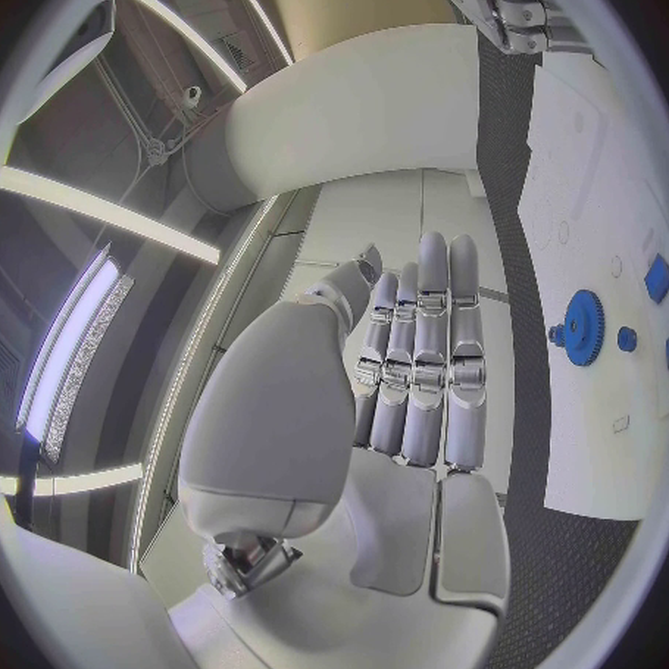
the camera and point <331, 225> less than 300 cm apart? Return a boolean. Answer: true
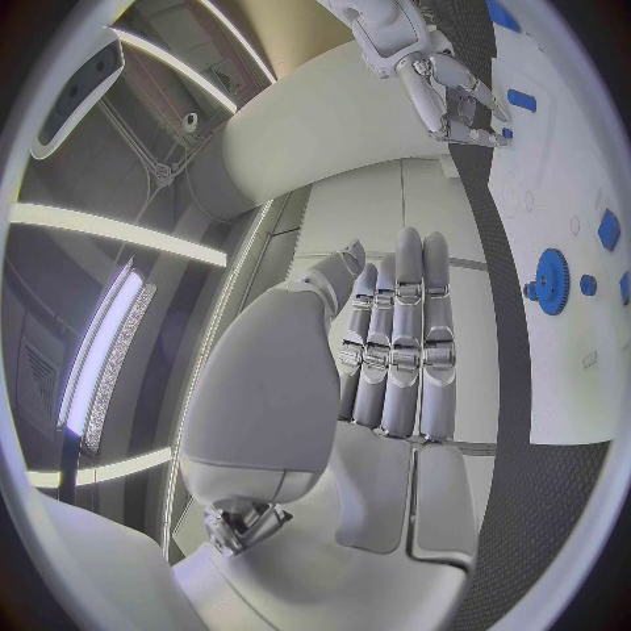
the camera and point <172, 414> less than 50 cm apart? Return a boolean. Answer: false
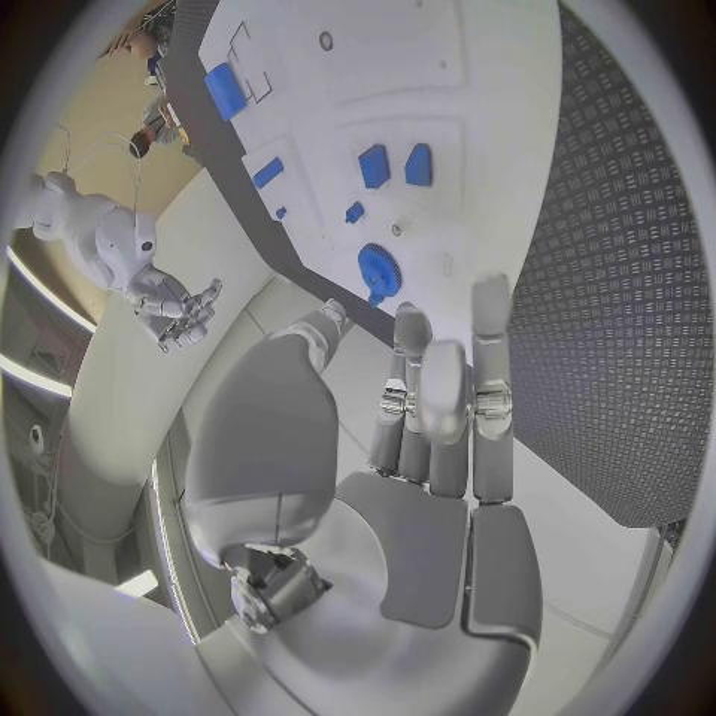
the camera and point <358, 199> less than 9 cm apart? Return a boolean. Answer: false
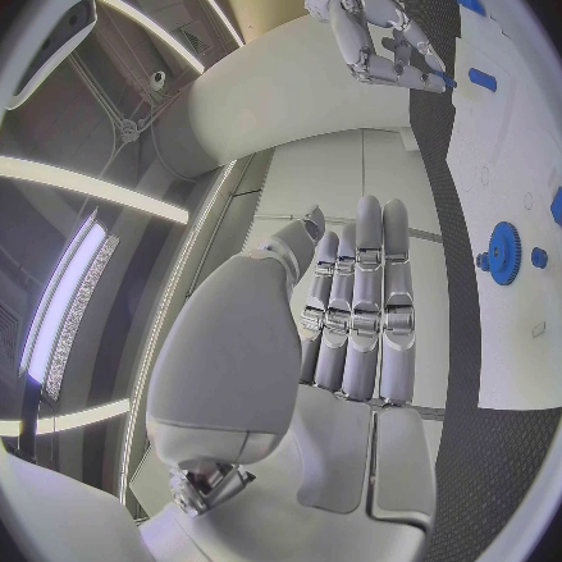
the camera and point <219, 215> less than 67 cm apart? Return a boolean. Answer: false
